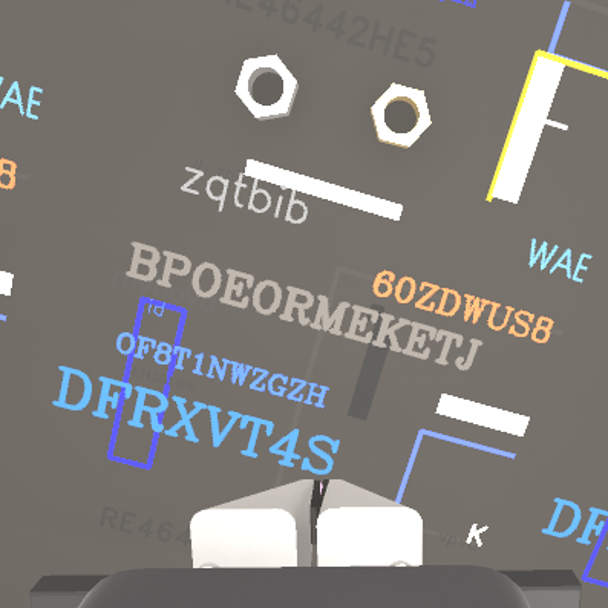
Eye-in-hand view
To line the gripper up with the nut at pixel (253, 72) in its own frame, it must move 113mm up.
Ignoring sideways offset, the nut at pixel (414, 101) is ahead of the fingertips along the tool axis by 46mm.
From the wrist cam's viewpoint, getting the tool on the nut at pixel (414, 101) means going up.
The left/right displacement of the nut at pixel (253, 72) relative to the tool tip is 21mm to the left.
In the plane normal to the approach direction, the tool must move to align with point (146, 111) by 56mm to the left and 104mm up.
The lateral correction needed for the nut at pixel (414, 101) is to the right.
To be level with the nut at pixel (253, 72), the gripper must still advance 46mm.
